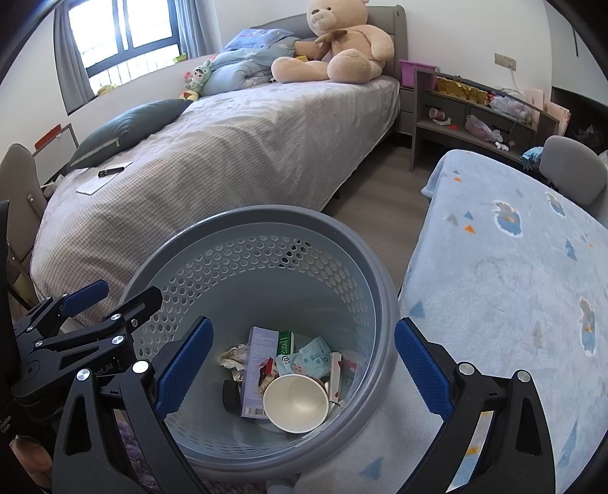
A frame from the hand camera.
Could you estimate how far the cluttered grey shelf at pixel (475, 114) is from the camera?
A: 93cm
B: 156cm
A
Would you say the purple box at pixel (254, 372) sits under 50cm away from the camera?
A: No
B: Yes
B
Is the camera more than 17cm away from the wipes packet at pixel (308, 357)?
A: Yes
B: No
A
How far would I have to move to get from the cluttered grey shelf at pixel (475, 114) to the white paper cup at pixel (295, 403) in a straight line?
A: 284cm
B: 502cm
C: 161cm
C
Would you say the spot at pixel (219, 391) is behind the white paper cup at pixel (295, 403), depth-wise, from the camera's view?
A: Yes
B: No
A
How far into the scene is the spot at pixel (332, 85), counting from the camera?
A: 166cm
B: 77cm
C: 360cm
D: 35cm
B
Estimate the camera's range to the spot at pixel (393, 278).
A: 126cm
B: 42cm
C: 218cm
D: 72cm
D
